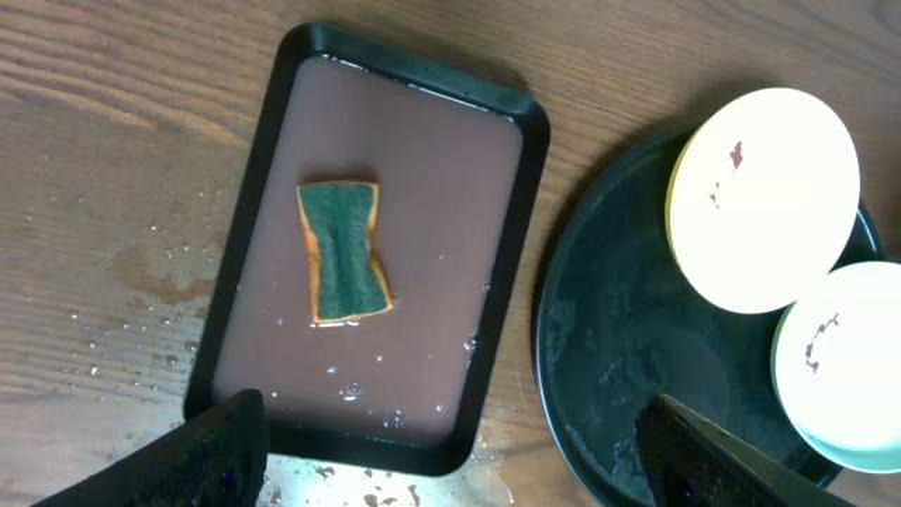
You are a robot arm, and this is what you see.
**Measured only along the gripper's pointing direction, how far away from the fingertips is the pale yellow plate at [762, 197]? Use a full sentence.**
In the pointing direction, the distance still to close between the jaws and the pale yellow plate is 30.7 centimeters.

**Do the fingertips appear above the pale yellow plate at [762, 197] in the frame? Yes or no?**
No.

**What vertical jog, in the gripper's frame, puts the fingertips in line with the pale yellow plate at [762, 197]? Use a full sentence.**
The gripper's vertical error to the pale yellow plate at [762, 197], expressed in its own frame, is 5.7 centimeters down.

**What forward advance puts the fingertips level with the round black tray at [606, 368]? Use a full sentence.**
Ignoring sideways offset, the round black tray is ahead of the fingertips along the gripper's pointing direction by 22.7 centimeters.

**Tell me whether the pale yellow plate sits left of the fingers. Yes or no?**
no

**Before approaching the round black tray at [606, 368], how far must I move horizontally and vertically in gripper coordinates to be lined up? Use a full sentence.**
The in-plane displacement from the gripper axis to the round black tray at [606, 368] amounts to 12.6 centimeters right and 17.8 centimeters down.

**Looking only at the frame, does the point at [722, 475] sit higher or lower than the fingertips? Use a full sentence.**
In the frame, the point at [722, 475] appears lower than the fingertips.

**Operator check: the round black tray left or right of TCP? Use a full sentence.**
The side of the gripper that the round black tray is on is the right.

